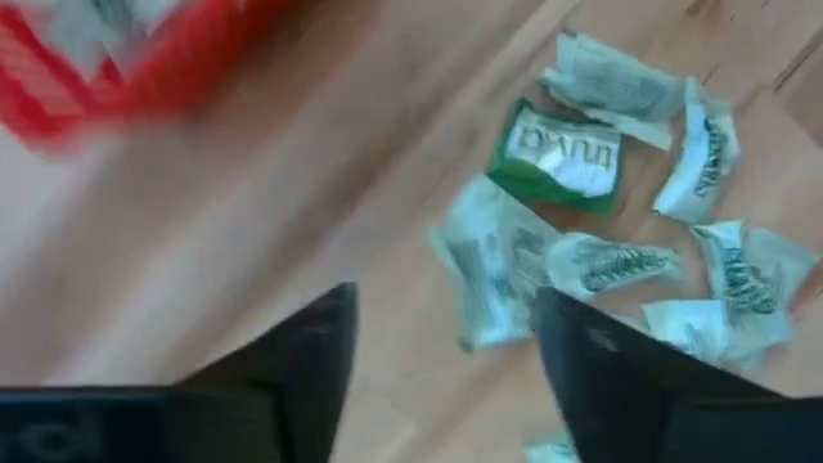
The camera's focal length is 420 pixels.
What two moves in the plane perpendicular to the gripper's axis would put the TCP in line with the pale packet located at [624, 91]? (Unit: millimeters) 77 right, 53 up
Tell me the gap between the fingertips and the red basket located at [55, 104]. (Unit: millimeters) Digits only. 133
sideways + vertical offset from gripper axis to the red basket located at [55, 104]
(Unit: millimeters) 119 left, 50 up
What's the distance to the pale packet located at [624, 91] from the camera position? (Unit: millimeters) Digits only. 172
